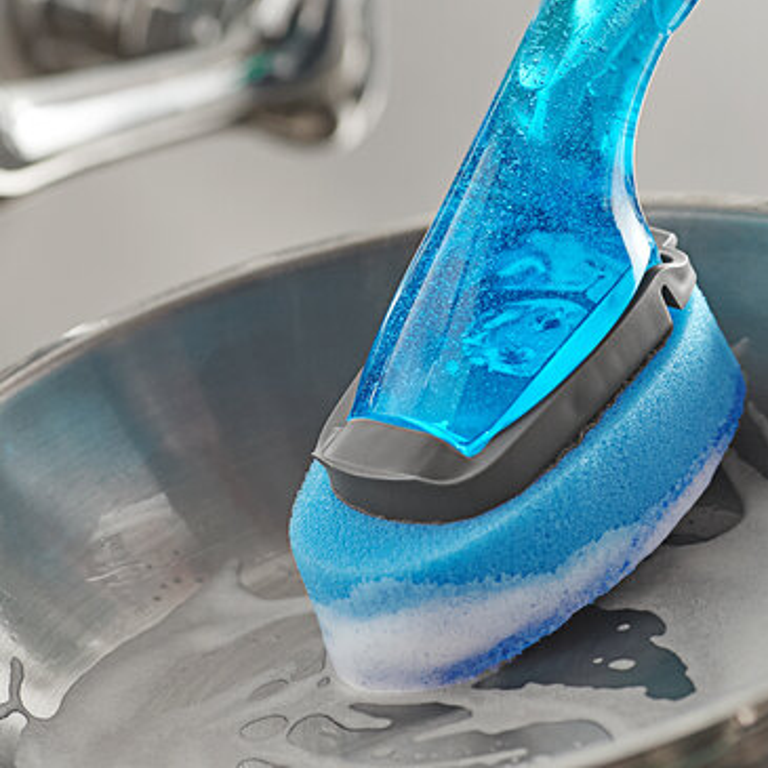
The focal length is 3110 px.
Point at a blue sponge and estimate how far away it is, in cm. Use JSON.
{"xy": [527, 535], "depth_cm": 51.6}
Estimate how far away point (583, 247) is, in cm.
53.4
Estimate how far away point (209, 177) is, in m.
0.901
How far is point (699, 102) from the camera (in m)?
1.042
